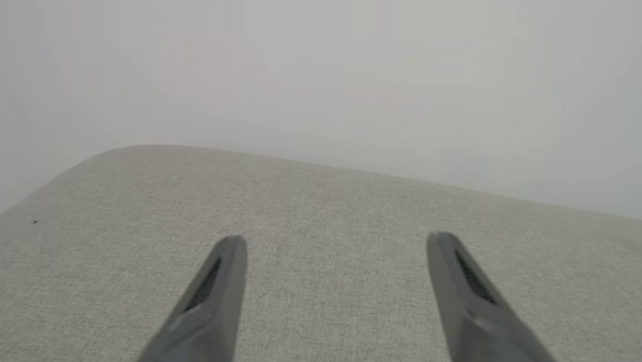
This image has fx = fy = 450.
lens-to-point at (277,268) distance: 32.1 centimeters
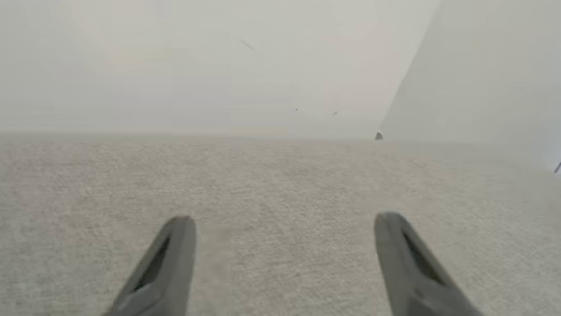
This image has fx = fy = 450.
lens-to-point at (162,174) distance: 23.9 centimeters
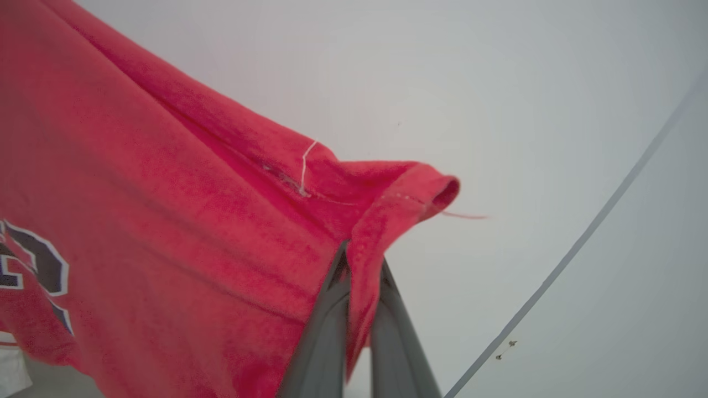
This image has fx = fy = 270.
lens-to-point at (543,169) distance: 46.1 centimeters
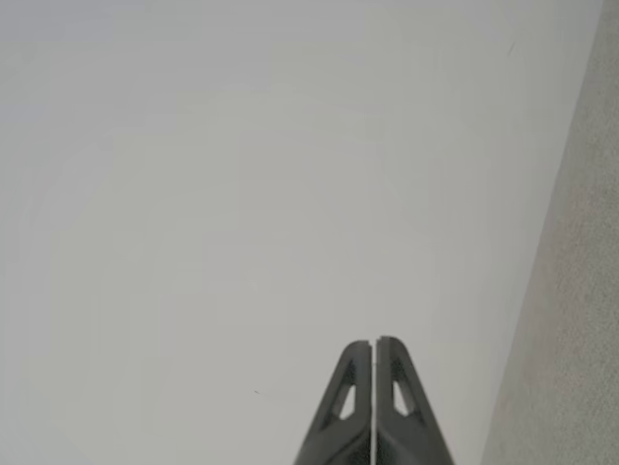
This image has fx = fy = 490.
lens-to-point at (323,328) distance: 56.8 centimeters
